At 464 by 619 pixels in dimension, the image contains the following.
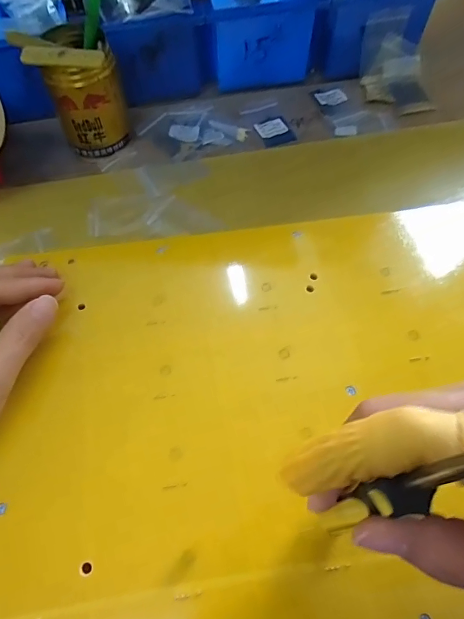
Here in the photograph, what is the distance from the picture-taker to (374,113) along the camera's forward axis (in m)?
0.443

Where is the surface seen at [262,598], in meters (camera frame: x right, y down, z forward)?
(0.014, 0.134, 0.182)

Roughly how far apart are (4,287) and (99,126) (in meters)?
0.215

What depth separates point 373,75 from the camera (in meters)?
0.462

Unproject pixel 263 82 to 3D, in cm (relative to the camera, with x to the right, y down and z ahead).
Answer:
(3.2, -23.6, 45.9)

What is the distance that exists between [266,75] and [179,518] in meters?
0.434

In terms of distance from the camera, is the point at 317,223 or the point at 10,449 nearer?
the point at 10,449

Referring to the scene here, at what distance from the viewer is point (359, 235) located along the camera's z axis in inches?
11.71

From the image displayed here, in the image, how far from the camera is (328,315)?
26.2 centimetres

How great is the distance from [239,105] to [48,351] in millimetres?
337

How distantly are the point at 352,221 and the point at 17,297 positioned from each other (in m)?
0.228

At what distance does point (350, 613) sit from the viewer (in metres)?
0.181

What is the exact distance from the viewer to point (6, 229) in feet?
1.180

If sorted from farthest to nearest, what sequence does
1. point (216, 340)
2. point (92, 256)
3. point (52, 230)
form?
point (52, 230) → point (92, 256) → point (216, 340)

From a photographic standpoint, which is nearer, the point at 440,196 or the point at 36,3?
the point at 440,196

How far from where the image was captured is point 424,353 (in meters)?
0.251

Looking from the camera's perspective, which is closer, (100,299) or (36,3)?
(100,299)

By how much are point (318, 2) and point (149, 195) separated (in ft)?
0.770

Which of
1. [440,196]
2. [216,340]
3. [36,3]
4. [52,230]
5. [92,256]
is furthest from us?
[36,3]

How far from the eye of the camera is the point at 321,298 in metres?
0.269

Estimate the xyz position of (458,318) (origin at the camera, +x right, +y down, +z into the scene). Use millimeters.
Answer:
(141, 7, 266)

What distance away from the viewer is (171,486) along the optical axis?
7.89 inches

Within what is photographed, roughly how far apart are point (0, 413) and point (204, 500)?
0.117m
